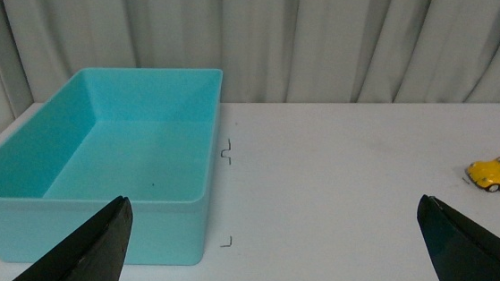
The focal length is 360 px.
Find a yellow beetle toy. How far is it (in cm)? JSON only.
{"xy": [499, 171], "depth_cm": 46.6}
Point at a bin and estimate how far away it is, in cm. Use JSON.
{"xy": [176, 227], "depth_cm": 33.7}
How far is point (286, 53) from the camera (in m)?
0.617
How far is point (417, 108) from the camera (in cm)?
70.3
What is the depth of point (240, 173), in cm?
51.3
